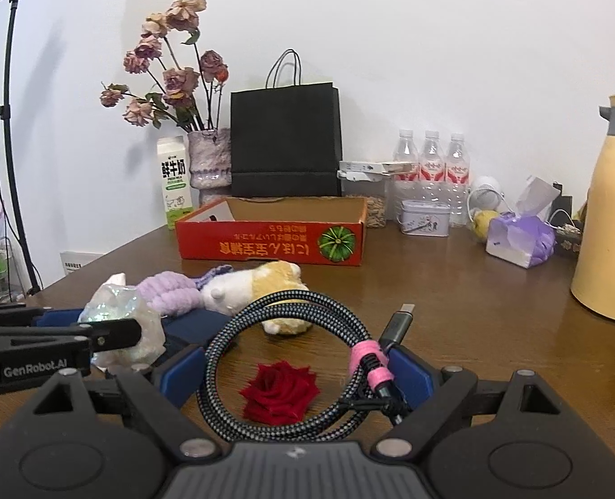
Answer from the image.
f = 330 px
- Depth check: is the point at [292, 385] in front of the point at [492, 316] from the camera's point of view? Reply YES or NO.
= YES
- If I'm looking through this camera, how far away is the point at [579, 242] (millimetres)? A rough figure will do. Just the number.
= 519
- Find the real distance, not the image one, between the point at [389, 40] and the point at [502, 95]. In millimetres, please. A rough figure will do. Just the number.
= 298
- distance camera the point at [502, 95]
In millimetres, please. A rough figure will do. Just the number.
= 641
